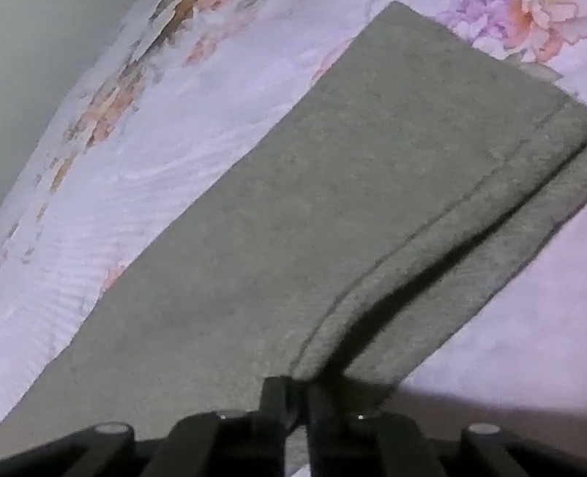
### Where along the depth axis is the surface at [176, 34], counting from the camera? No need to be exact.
Around 62 cm

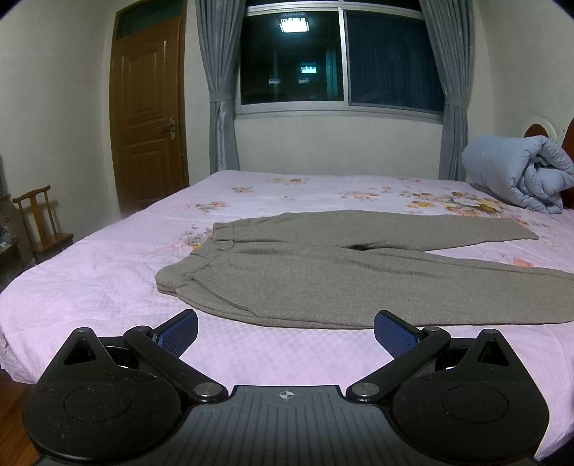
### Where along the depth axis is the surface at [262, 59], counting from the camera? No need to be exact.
Around 170 cm

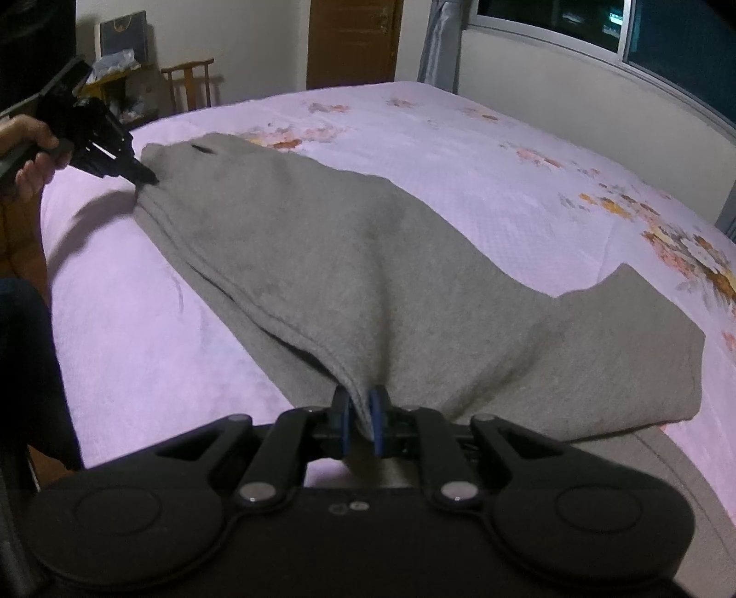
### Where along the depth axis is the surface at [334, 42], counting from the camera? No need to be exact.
Around 180 cm

